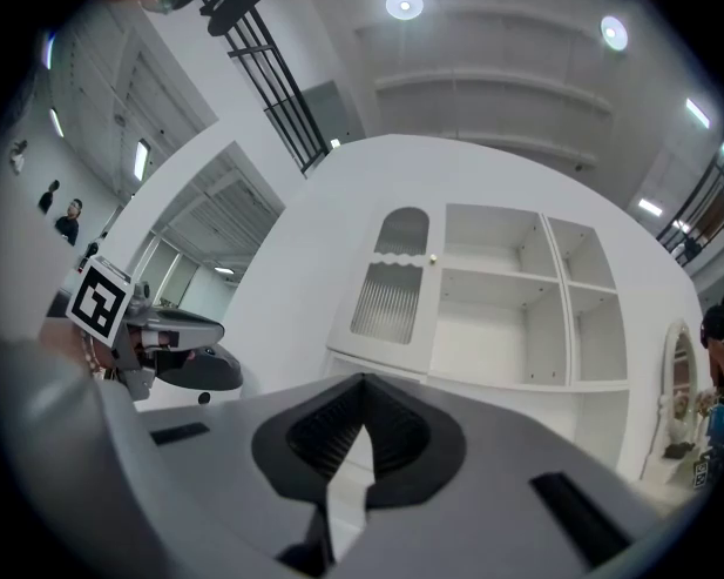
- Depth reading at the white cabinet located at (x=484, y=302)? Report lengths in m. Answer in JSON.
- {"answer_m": 0.629}
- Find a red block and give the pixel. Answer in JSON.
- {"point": null}
